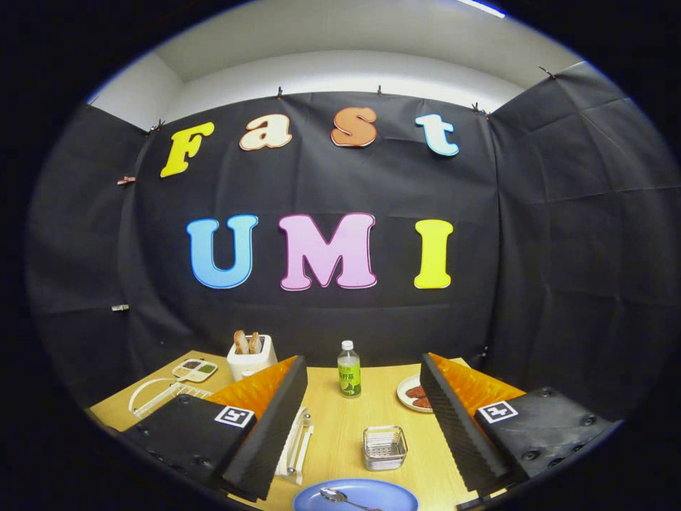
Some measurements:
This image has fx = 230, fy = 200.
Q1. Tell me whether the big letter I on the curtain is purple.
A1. No, it's yellow.

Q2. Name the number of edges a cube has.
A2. Twelve edges.

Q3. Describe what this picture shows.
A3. A fisheye view shows two gripper fingers over a wooden table with a bottle, plates, a small metal basket and a white toaster-like box, in front of a black curtain with colorful letters.

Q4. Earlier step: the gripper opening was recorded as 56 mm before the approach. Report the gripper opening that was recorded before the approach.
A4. The gripper opening was recorded as 56 mm.

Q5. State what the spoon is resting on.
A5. The spoon is resting on a blue plate.

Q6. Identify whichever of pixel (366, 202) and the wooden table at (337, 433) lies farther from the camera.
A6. pixel (366, 202)

